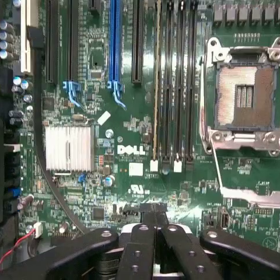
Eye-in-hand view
[INFO] the open processor socket at [244, 96] width estimate: 46 mm
[INFO] distance the open processor socket at [244, 96] to the ram at [158, 81]: 77 mm
[INFO] depth at the silver heatsink at [69, 149]: 215 mm
[INFO] the ram at [158, 81] distance to camera: 208 mm
